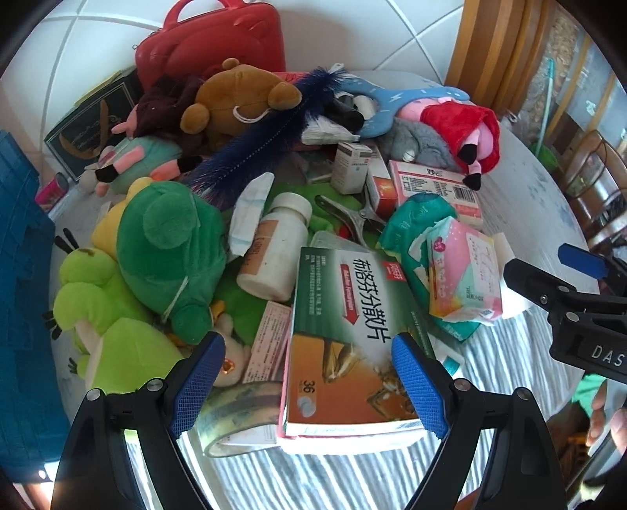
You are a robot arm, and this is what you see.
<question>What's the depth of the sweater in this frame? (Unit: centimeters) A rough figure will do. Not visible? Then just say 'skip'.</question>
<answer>skip</answer>
<question>How far away does point (478, 143) sit from the point where this was shot? (Unit: centimeters) A rough figure will do.</question>
<answer>23</answer>
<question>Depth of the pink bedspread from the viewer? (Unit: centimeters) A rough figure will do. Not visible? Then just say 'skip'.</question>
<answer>skip</answer>
<question>is there a brown bear here
Yes or no?</question>
<answer>Yes</answer>
<question>Find a white bottle and give the pixel. Not visible? Then just say 'skip'.</question>
<answer>(278, 243)</answer>
<question>which is nearer, point (367, 180) or point (157, 209)</question>
<answer>point (157, 209)</answer>
